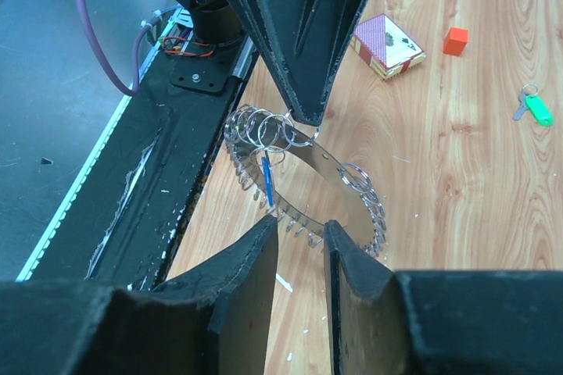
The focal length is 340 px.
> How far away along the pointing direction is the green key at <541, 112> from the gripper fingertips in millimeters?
Looks like 270 mm.
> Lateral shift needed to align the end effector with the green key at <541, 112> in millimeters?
Something like 303 mm to the right.
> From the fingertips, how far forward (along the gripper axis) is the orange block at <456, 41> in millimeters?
Around 365 mm to go.
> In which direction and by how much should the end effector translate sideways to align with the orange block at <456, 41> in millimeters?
Probably 201 mm to the right.
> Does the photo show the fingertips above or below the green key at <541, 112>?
The fingertips appear below the green key at <541, 112> in the photo.
